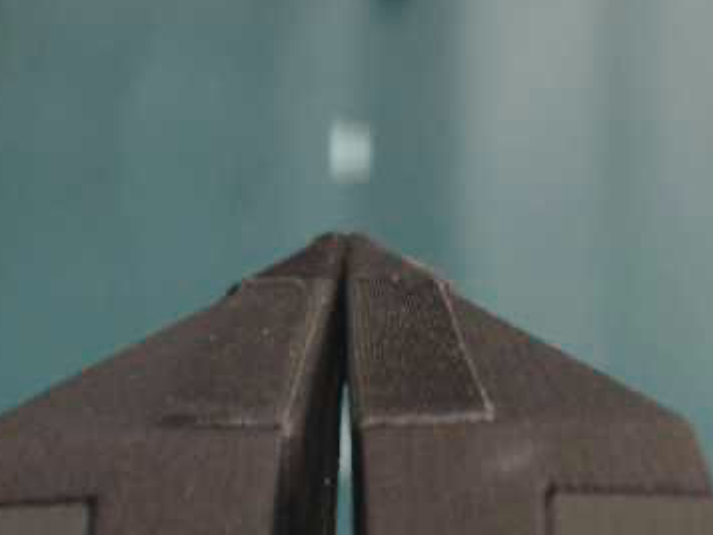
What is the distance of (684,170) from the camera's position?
0.376 meters

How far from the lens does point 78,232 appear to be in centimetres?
35.6

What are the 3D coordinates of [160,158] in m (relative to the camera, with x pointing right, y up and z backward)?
(-0.057, 0.031, -0.367)

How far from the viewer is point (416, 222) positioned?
14.20 inches

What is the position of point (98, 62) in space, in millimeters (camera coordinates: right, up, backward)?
(-77, 62, -381)

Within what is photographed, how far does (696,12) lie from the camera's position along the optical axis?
403mm

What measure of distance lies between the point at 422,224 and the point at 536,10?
0.088 metres

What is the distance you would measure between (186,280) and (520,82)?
4.70 inches

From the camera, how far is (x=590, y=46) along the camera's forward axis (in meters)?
0.394

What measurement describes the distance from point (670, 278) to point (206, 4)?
0.163 m

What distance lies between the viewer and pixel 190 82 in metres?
0.379

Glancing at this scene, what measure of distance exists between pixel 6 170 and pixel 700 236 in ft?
0.657

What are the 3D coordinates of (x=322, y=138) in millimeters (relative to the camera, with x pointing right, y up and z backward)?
(-10, 38, -373)

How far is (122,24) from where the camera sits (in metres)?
0.387

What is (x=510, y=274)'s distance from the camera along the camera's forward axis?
35.5 cm

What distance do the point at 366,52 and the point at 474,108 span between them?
3.8 cm

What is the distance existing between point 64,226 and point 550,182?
0.139 metres

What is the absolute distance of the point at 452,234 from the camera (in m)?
0.360
